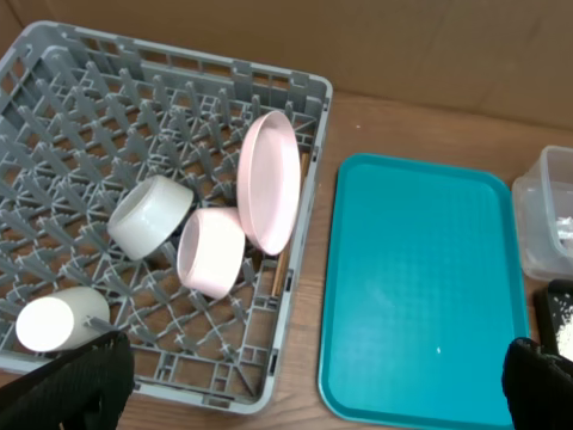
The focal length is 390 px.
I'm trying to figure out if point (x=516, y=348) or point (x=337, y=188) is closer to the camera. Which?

Point (x=516, y=348).

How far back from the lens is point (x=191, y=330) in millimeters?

Roughly 530 millimeters.

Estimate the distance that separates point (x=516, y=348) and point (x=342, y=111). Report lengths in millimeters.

Roughly 674 millimeters.

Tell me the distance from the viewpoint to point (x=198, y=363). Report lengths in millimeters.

Roughly 511 millimeters.

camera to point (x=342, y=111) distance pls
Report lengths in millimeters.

Roughly 720 millimeters.

